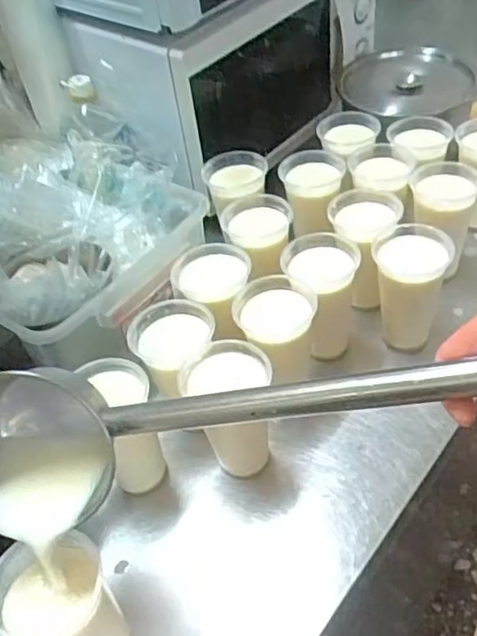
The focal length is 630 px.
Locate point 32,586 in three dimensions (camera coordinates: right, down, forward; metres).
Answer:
(-0.155, 0.203, 0.477)

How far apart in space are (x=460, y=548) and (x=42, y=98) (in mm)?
1229

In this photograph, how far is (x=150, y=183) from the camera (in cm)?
81.2

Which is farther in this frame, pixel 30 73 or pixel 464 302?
pixel 30 73

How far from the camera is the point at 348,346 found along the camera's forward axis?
775mm

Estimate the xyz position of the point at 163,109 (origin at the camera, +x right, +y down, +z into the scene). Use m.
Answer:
(-0.100, -0.282, 0.878)

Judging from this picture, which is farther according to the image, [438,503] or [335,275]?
[438,503]

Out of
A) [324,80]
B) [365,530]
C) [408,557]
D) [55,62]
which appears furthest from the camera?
[408,557]

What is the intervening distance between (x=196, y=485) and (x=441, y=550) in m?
0.924

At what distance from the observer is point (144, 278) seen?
0.731m

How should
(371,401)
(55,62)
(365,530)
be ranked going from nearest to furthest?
(371,401)
(365,530)
(55,62)

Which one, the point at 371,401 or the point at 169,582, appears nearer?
the point at 371,401

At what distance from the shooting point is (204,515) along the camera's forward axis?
680 millimetres

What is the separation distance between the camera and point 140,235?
790 mm

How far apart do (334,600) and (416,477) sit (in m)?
0.152

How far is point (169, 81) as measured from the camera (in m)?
0.838

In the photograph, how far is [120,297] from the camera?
27.83 inches

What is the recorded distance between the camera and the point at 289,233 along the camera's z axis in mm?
770

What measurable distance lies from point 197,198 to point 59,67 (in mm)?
310

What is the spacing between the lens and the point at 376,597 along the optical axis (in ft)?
4.298

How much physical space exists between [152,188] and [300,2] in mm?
381

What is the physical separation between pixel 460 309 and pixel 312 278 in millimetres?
239

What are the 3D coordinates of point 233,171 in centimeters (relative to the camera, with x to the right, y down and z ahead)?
(-0.5, -19.3, 85.0)
